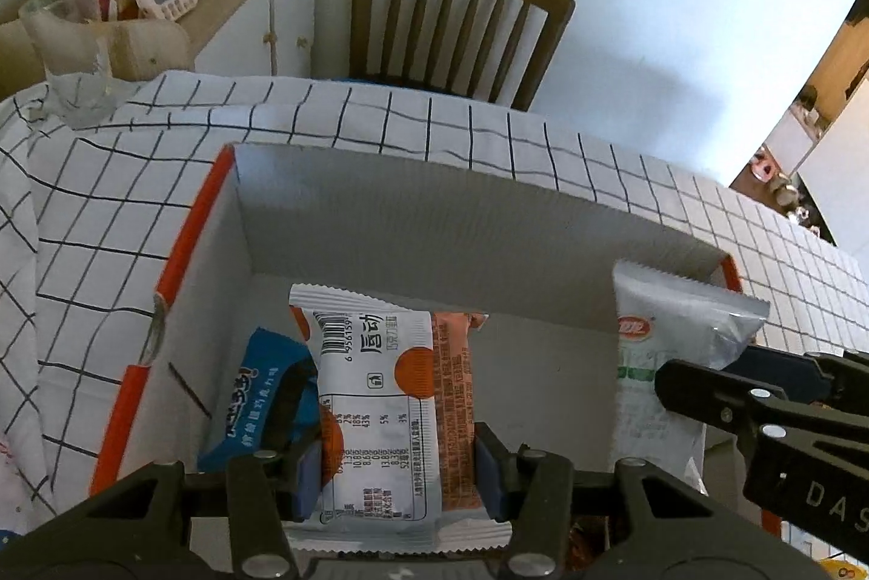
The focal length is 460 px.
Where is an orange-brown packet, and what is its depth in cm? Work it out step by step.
Location: (449, 328)
Edge pixels: (459, 312), (459, 509)
Span in the image = 509 - 312 = 197 px
Actual span ≈ 6.3 cm
Depth = focal length · actual span / span in the image = 460 · 6.3 / 197 = 14.7 cm
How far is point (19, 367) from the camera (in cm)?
21.1
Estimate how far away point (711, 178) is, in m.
1.07
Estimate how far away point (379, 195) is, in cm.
21.0
